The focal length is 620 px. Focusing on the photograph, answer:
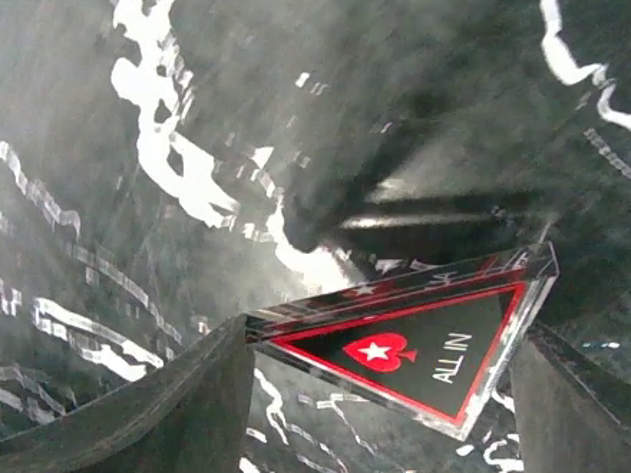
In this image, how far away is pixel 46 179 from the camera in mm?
169

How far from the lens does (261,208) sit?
0.15 m

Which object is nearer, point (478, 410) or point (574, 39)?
point (574, 39)

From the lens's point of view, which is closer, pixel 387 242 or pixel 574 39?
pixel 574 39

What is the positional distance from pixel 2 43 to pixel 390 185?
3.60 inches

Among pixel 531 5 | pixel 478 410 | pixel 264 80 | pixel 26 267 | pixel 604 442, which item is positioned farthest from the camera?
pixel 26 267

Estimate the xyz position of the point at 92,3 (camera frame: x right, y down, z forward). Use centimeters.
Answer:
(-4.4, -4.7, 13.2)

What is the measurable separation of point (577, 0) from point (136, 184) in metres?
0.11

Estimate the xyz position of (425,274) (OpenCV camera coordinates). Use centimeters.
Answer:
(2.4, 0.8, 13.5)

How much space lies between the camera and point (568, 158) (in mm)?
116

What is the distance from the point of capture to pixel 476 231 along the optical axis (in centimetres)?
13.4

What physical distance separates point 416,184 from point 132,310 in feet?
0.34

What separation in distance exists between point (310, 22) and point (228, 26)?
0.056 feet

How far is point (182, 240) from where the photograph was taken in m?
0.17

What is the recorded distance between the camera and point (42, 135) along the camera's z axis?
0.16 metres

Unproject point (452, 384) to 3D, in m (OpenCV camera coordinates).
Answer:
(0.033, 0.035, 0.145)

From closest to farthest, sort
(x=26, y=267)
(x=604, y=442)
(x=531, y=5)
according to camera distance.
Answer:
(x=604, y=442)
(x=531, y=5)
(x=26, y=267)

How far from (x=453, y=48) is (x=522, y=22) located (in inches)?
0.51

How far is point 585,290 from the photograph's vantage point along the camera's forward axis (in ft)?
0.44

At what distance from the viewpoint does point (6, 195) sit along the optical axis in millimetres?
179

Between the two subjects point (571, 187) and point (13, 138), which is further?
point (13, 138)

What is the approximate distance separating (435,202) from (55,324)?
13.9 centimetres

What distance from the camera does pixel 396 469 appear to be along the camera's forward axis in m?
0.20
